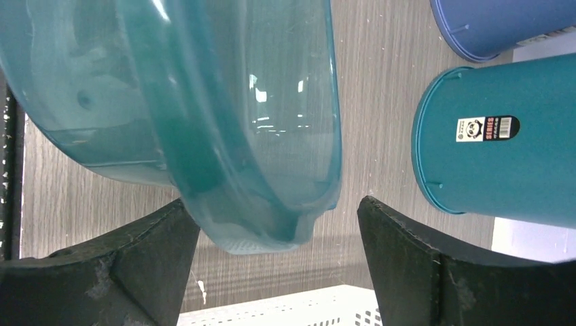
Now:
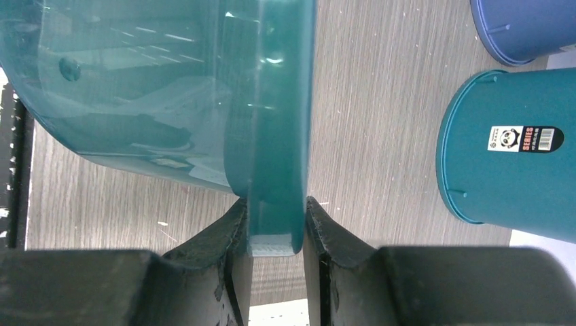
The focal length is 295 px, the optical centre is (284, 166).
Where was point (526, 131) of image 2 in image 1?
[487, 121]
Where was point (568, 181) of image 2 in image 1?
[527, 165]
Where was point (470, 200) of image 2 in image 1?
[446, 191]
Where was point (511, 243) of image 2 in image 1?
[494, 231]
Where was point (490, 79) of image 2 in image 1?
[455, 76]
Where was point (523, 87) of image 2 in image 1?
[483, 81]
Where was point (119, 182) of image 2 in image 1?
[106, 190]
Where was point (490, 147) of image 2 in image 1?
[458, 139]
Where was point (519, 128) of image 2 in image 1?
[482, 118]
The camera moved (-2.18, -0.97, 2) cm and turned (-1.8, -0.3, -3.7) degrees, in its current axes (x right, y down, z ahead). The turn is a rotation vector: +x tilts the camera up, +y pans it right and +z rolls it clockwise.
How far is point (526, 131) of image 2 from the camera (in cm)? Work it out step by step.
Match in image 1: (487, 121)
Lens distortion: small
Without the rotation = (487, 121) rotated by (1.8, 0.3, 3.7) degrees = (493, 125)
Disparity in x = 493 - 526 = -33 px
Pixels from centre = 493 - 284 = 209 px
Depth = (focal length * move right - pixels from centre * move ahead) / disparity = (295 * (-2.18) - 209 * 2) / (-33) = (-643.1 - 418) / (-33) = -1061.1 / (-33) = 32.2 cm
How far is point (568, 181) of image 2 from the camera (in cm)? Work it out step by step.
Match in image 1: (527, 165)
Lens distortion: small
Without the rotation = (527, 165) rotated by (1.8, 0.3, 3.7) degrees = (529, 172)
Disparity in x = 529 - 568 = -39 px
Pixels from centre = 529 - 284 = 245 px
Depth = (focal length * move right - pixels from centre * move ahead) / disparity = (295 * (-2.18) - 245 * 2) / (-39) = (-643.1 - 490) / (-39) = -1133.1 / (-39) = 29.1 cm
